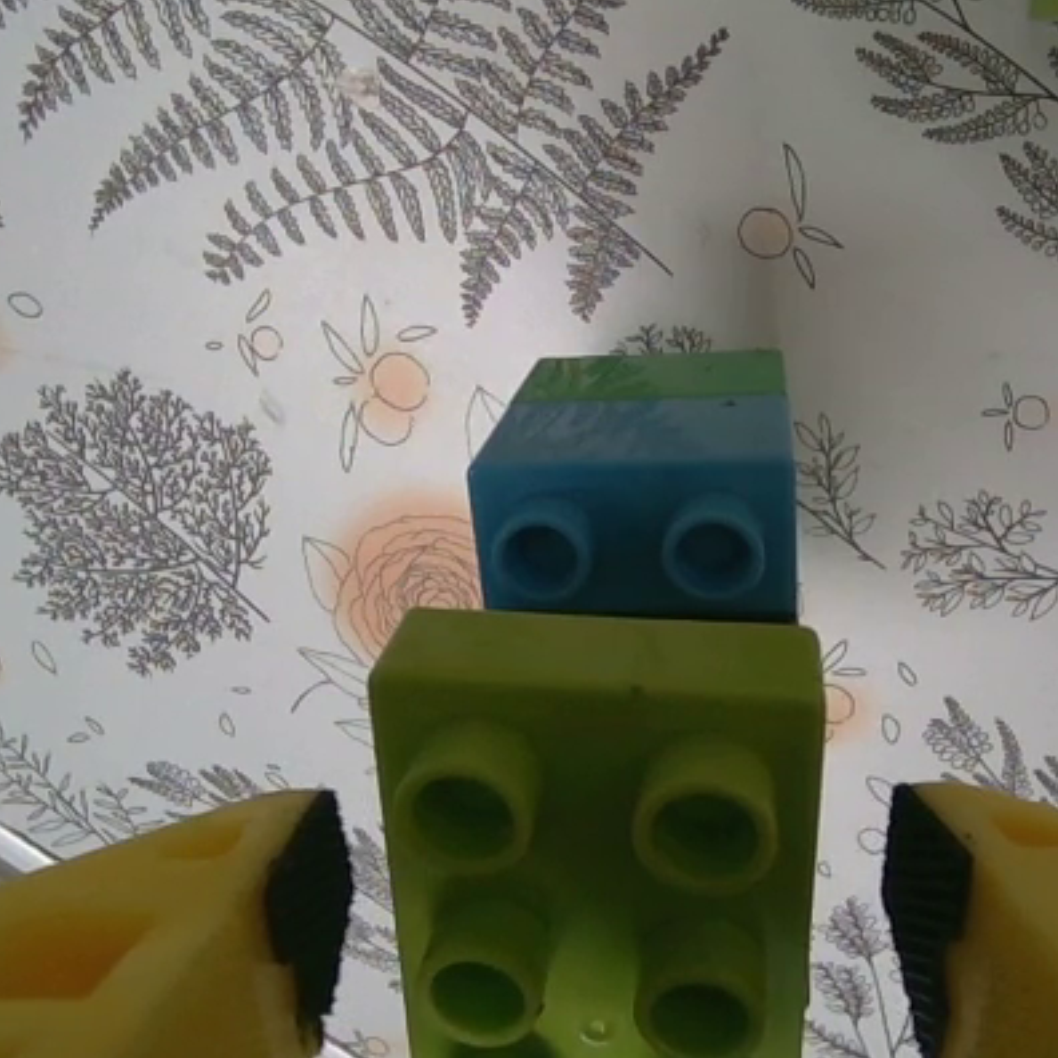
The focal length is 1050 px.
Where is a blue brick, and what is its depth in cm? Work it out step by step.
Location: (639, 506)
Opposite edges: (474, 507), (794, 507)
Apparent size = 794 - 474 = 320 px
Actual size ~ 3.1 cm
Depth = focal length * actual size / apparent size = 1050 * 3.1 / 320 = 10.2 cm
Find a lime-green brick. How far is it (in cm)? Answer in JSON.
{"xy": [599, 840], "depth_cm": 8.5}
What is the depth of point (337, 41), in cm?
16.3
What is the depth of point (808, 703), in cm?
8.0
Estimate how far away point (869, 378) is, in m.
0.170
